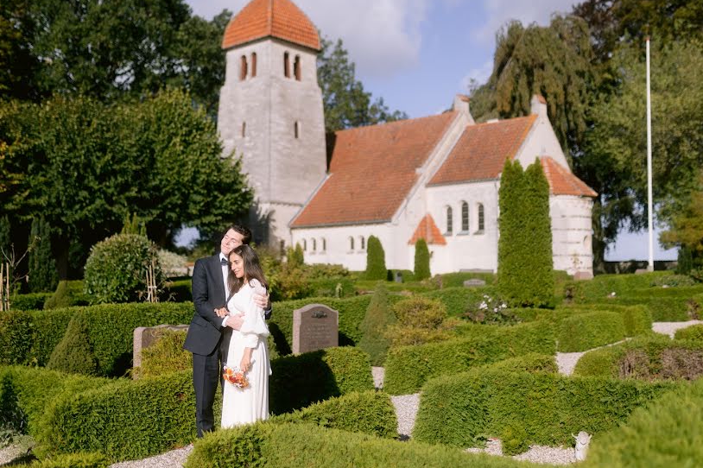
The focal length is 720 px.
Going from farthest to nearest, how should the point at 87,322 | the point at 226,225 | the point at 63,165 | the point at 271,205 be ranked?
the point at 271,205 > the point at 226,225 > the point at 63,165 > the point at 87,322

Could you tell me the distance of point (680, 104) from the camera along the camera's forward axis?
3197cm

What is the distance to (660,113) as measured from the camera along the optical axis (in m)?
33.1

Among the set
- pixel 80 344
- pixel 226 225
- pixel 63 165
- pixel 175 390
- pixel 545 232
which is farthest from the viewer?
pixel 226 225

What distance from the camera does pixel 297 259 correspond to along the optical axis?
31.6 m

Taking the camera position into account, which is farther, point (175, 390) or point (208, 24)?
point (208, 24)

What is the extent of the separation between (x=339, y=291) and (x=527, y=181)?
803cm

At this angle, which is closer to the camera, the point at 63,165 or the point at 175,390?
the point at 175,390

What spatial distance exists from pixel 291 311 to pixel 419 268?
18.0 metres

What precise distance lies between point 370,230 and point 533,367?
25.0 metres

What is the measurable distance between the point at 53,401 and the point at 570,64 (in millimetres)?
35752

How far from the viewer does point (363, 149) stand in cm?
3913

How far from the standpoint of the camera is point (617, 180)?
134 ft

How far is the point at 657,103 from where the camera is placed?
33133 mm

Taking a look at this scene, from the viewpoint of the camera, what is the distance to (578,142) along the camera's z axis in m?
40.6

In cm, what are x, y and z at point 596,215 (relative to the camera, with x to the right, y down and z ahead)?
(1329, -101, 3913)

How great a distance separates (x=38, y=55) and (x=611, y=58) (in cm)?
2926

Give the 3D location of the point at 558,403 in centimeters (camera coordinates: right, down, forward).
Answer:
(239, 196, 835)

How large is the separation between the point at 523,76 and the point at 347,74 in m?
17.2

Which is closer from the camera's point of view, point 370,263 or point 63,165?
point 63,165

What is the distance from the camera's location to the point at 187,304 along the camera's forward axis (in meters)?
13.6

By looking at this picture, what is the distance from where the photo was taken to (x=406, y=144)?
122 feet

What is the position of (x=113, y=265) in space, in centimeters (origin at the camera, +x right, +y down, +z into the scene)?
(-497, 66, 1500)
